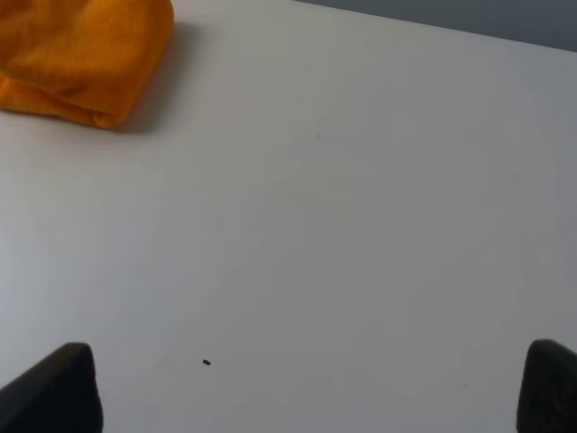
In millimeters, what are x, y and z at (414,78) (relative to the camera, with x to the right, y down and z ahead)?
(136, -150, 581)

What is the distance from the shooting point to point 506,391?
1.298 ft

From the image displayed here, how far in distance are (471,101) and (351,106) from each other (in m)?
0.123

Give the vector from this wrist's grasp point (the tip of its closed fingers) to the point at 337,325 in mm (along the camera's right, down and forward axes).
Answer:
(36, 52, 308)

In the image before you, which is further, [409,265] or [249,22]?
[249,22]

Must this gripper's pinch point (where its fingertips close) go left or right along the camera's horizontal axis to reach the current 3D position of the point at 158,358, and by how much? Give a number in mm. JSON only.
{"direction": "left", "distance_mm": 103}

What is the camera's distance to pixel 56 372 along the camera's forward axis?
0.102 m

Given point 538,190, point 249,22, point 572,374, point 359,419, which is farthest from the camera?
point 249,22

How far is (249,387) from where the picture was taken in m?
0.403

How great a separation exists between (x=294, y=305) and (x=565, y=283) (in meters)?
0.221

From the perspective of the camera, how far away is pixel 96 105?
0.523 m

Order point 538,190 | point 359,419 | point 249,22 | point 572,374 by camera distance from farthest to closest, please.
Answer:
point 249,22 → point 538,190 → point 359,419 → point 572,374

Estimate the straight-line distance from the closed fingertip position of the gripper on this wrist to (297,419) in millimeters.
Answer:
292

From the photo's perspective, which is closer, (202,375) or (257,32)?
(202,375)

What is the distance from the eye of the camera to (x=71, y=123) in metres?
0.551

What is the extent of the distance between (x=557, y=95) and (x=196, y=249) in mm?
400

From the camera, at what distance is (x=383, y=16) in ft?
2.305

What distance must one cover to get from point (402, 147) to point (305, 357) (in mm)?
231

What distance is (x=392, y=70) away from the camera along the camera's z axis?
58.8 centimetres

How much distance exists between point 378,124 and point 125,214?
259mm

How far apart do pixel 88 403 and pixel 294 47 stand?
550 mm

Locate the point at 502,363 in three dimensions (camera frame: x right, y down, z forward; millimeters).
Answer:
(161, 106, 408)

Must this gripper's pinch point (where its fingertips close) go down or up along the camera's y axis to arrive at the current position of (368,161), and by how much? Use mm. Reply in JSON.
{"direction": "up", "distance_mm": 86}

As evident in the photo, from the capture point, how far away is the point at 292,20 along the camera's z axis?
0.637 metres

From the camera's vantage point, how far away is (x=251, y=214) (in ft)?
1.600

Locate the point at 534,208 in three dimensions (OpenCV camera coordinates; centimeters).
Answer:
(22.0, -1.0, 48.6)
